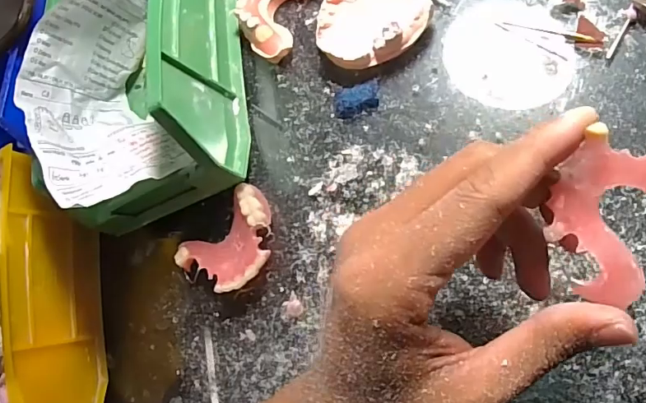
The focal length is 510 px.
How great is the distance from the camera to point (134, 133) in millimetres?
283

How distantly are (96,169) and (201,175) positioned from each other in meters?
0.06

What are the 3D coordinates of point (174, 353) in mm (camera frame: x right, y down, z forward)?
(-95, 86, 291)

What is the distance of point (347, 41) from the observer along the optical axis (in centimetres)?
26.0

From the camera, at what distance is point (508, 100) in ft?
2.02

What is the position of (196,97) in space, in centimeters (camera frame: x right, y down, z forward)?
(-6.8, -5.5, 25.7)

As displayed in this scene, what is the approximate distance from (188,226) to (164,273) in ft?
0.11

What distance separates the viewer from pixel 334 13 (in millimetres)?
267

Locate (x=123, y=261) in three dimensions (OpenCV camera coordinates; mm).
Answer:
(-134, 32, 315)

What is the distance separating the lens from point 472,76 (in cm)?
60.2

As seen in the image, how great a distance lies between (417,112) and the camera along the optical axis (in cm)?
25.7

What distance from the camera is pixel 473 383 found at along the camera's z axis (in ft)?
0.46

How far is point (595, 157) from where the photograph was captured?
134 millimetres

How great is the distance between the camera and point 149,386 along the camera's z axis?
0.30 m
